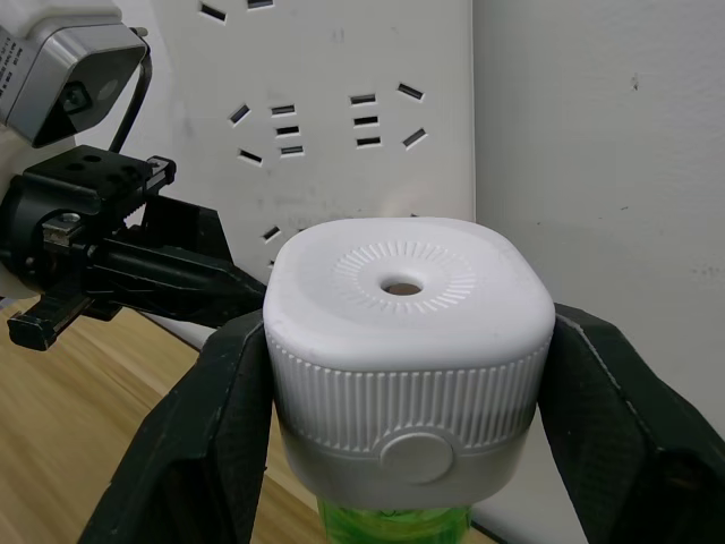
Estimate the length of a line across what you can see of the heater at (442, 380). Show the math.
Actual span: about 4.9 cm
Opposite edges: (274, 380), (539, 380)
Span in the image = 539 - 274 = 265 px
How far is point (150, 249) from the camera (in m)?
0.151
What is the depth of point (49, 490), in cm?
35.7
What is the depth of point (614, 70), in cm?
12.7
